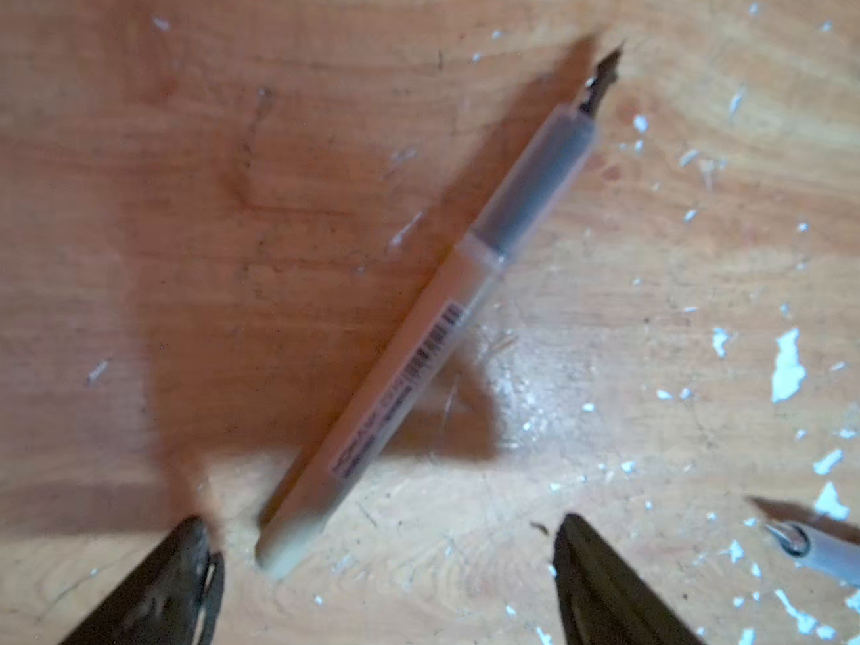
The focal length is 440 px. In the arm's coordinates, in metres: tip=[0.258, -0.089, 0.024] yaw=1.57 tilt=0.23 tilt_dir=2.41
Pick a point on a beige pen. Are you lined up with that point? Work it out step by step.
Beige pen: pixel (395, 358)
Where the gripper would land: (367, 491)
Error right in the picture ~ 0.006 m
Error up in the picture ~ 0.037 m
Picture right, in the arm's axes = (cos(yaw), sin(yaw)) = (cos(1.57), sin(1.57)) = (0.001, 1.000)
Picture up, in the arm's axes = (-sin(yaw), cos(yaw)) = (-1.000, 0.001)
Move = error right * picture right + error up * picture up = 0.006 * (0.001, 1.000) + 0.037 * (-1.000, 0.001) = (-0.037, 0.006) m
New position = tip + move = (0.258, -0.089) + (-0.037, 0.006) = (0.221, -0.083) m
Distance to move = sqrt((-0.037)**2 + 0.006**2) = 0.037 m
Lined up (within 0.02 m)? 0.037 >= 0.02, so no
